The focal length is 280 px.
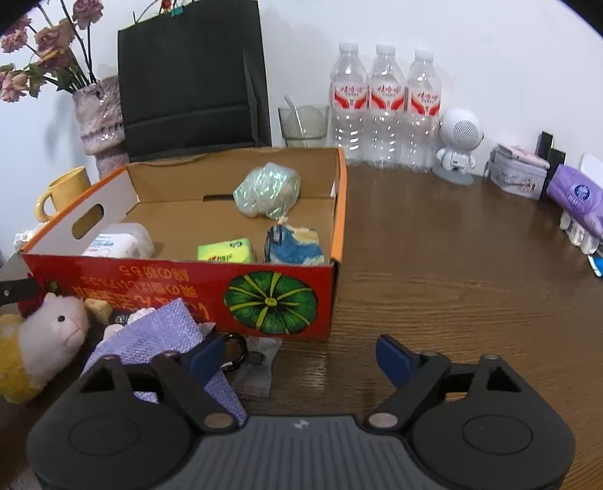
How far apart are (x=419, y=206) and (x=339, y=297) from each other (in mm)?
208

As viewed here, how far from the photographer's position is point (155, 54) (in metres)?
0.307

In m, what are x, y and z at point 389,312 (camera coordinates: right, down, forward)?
(0.068, 0.033, 0.213)

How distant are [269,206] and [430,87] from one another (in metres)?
0.337

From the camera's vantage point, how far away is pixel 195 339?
0.156 metres

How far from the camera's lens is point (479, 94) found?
372 mm

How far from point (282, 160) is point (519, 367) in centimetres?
33.6

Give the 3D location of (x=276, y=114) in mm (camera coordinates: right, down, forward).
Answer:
(-51, -294, 468)

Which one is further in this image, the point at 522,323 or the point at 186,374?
the point at 522,323

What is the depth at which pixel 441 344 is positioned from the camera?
0.610ft

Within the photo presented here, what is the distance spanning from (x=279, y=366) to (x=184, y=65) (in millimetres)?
442

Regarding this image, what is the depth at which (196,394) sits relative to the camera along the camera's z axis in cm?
6.5

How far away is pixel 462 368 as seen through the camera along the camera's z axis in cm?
7.9

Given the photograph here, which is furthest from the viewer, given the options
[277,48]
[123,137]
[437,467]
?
[123,137]

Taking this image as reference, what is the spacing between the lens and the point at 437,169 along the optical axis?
1.476ft

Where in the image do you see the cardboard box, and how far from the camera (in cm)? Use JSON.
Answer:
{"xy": [181, 290], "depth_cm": 17.3}

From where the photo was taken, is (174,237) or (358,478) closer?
(358,478)

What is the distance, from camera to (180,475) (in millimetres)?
36
